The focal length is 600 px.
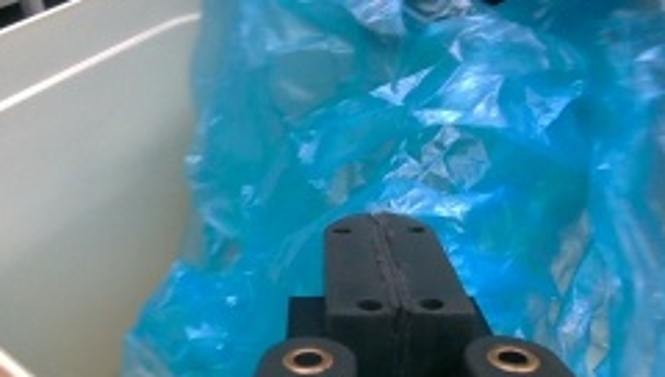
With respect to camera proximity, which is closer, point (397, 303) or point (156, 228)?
point (397, 303)

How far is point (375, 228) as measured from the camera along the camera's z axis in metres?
0.105

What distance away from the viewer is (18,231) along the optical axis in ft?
0.697

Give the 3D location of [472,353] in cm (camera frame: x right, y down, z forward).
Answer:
(1.7, 2.0, 7.2)

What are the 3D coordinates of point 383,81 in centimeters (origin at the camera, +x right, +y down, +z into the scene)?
(1.3, -2.7, 15.9)

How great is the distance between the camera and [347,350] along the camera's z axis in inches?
2.77

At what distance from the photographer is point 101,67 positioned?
0.222 metres

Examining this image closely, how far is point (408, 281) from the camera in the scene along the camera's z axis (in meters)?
0.085

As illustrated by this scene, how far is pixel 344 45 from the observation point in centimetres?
16.3

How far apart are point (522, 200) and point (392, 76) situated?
0.149ft

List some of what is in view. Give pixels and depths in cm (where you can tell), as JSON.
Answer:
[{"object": "bin", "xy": [4, 176], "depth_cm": 20.3}, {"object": "bag", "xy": [558, 148]}]

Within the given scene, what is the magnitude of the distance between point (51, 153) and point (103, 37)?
47 millimetres

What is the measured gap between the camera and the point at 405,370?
3.08 inches

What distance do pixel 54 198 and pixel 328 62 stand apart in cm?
12.3

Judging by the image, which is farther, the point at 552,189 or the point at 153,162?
the point at 153,162

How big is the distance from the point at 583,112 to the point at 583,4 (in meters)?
0.026

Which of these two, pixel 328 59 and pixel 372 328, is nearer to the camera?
pixel 372 328

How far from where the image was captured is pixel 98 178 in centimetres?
23.5
